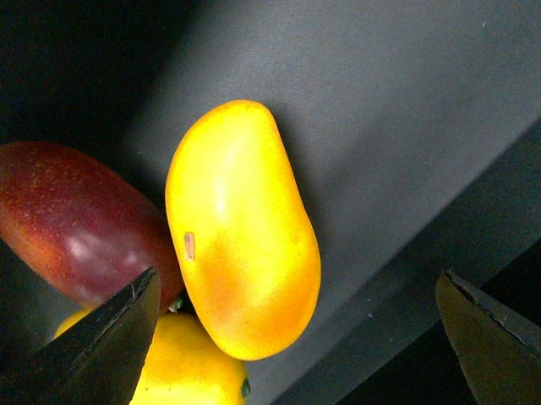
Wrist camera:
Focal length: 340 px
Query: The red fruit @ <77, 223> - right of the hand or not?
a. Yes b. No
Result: b
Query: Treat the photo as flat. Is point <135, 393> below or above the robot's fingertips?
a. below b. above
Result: a
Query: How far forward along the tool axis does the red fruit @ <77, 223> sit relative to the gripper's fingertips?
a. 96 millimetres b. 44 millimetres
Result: b
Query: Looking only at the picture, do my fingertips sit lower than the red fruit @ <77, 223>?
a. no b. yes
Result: b
